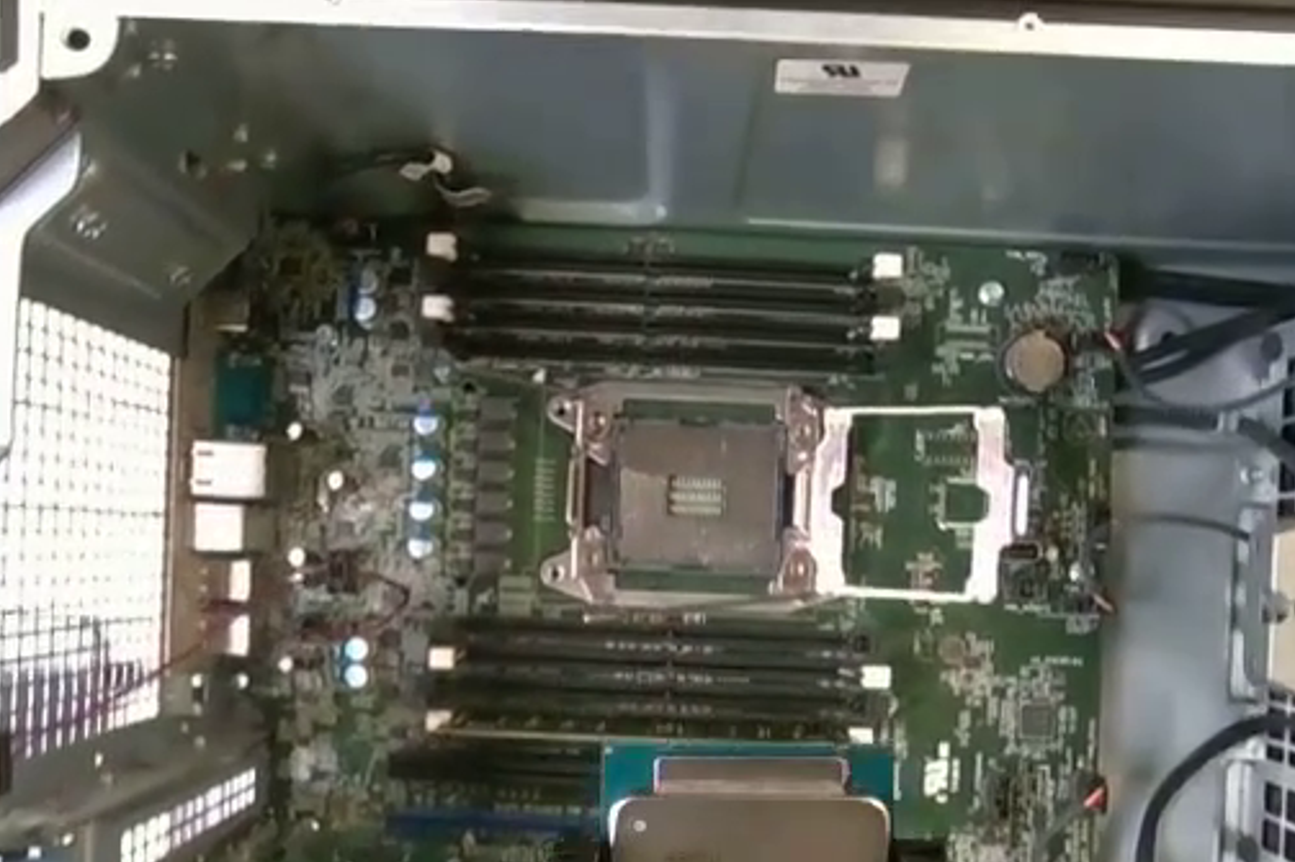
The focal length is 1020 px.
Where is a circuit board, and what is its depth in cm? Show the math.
Position in the image: (539, 572)
Endpoints: (263, 592), (1107, 606)
Apparent span = √((1107 − 263)² + (606 − 592)²) = 844 px
Actual span ≈ 28.6 cm
Distance from the camera = focal length × actual span / apparent span = 1020 × 28.6 / 844 = 34.6 cm
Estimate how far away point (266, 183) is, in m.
0.310
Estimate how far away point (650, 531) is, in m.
0.349
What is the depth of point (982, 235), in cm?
34.6
